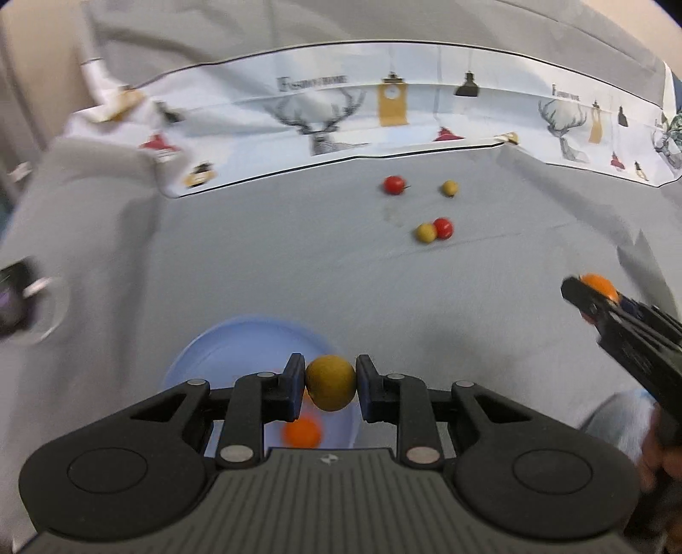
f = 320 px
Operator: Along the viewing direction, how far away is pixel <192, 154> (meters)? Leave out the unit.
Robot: 0.52
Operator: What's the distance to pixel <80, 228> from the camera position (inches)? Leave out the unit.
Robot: 11
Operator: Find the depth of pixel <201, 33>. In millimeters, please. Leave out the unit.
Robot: 383
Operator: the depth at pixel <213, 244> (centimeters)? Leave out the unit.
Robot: 42
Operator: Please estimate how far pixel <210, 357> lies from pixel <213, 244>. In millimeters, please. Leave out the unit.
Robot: 175
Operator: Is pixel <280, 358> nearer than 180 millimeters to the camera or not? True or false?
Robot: false
